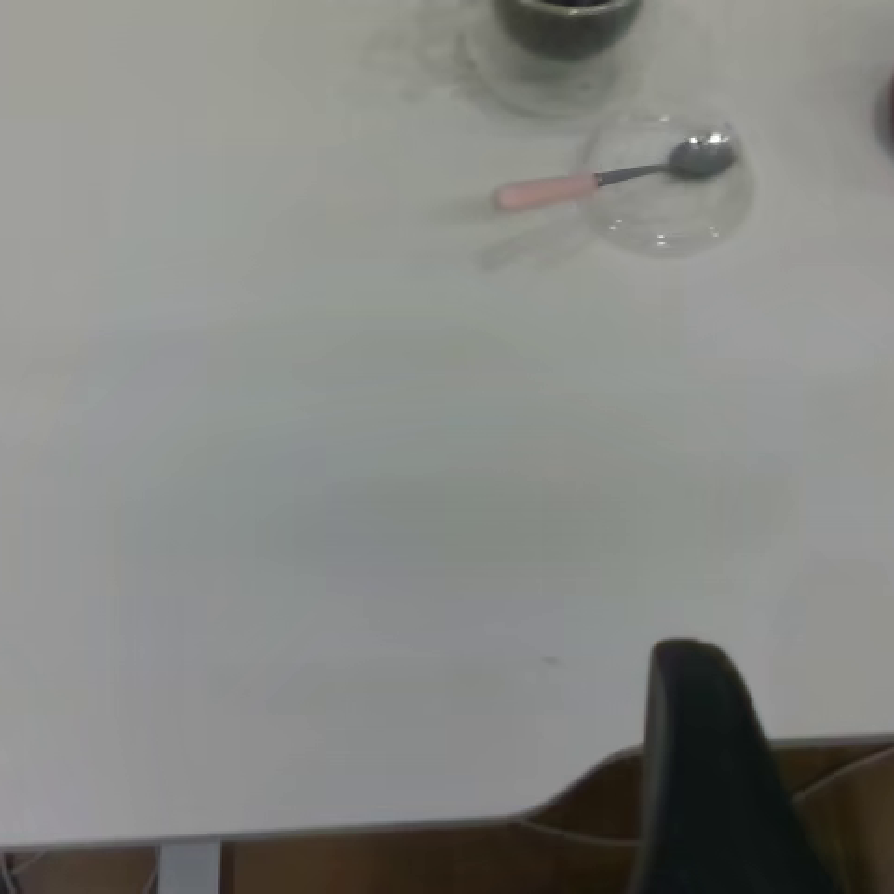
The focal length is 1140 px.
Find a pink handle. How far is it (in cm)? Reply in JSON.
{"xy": [529, 194], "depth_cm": 56.3}
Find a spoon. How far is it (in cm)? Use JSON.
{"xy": [703, 157], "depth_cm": 57.1}
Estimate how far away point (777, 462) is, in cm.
50.8
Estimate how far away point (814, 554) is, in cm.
49.1
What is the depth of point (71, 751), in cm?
45.1
